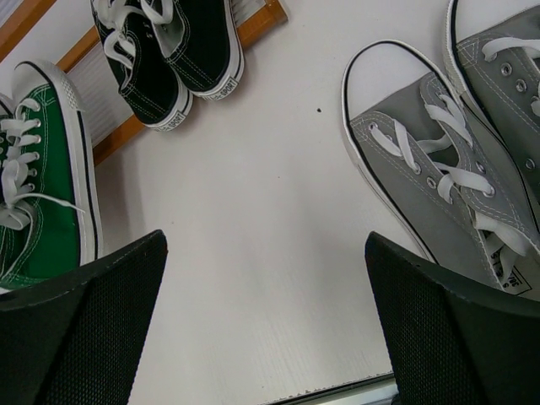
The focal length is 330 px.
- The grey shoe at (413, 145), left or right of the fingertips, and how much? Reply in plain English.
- Roughly 10.3 centimeters to the right for the grey shoe at (413, 145).
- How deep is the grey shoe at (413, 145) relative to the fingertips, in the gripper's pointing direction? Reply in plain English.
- The grey shoe at (413, 145) is 9.7 centimeters ahead.
